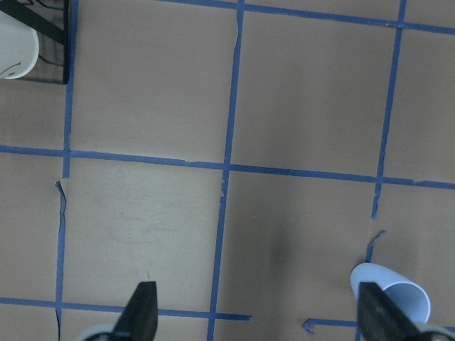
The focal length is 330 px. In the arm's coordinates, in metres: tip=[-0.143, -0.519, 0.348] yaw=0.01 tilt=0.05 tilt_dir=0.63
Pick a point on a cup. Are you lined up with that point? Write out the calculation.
Cup: pixel (408, 295)
Spot straight below the gripper: (228, 191)
Gap right in the picture: about 0.252 m
Gap up in the picture: about -0.144 m
Picture right, in the arm's axes = (cos(yaw), sin(yaw)) = (cos(0.01), sin(0.01)) = (1.000, 0.010)
Picture up, in the arm's axes = (-sin(yaw), cos(yaw)) = (-0.010, 1.000)
Move = gap right * picture right + gap up * picture up = 0.252 * (1.000, 0.010) + (-0.144) * (-0.010, 1.000) = (0.253, -0.141) m
Target = tip + move = (-0.143, -0.519) + (0.253, -0.141) = (0.110, -0.660) m
Distance to move = sqrt(0.253^2 + (-0.141)^2) = 0.290 m
Lined up (within 0.02 m)? 0.290 >= 0.02, so no
